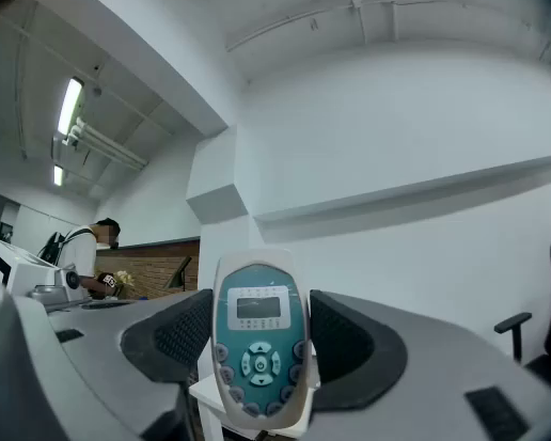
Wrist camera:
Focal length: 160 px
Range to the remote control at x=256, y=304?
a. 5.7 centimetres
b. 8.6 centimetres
b
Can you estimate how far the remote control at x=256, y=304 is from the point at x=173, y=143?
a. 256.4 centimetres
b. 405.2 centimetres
a
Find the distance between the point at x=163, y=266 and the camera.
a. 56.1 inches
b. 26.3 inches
a
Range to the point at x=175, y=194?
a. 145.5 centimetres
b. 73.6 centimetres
a
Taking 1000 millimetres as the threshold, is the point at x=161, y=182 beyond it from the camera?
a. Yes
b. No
a
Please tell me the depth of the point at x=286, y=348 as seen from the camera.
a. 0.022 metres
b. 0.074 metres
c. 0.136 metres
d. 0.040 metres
b
